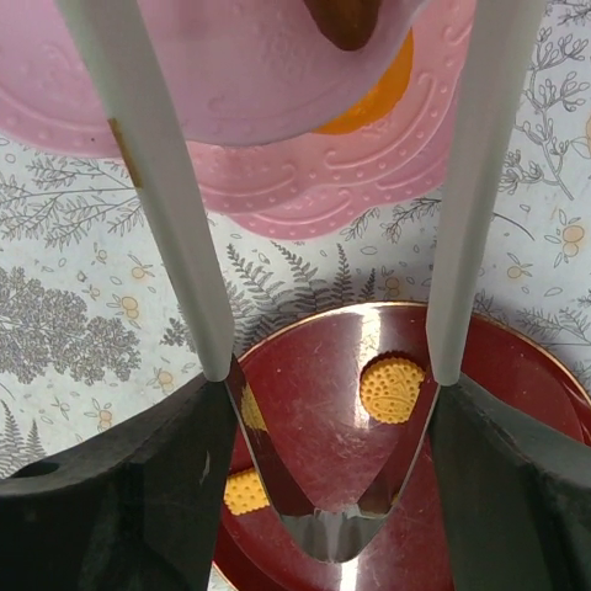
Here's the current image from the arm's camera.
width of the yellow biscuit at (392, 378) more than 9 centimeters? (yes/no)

no

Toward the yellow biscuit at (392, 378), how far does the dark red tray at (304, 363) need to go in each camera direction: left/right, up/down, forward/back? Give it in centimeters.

5.9 centimeters right, 0.9 centimeters down and 1.2 centimeters back

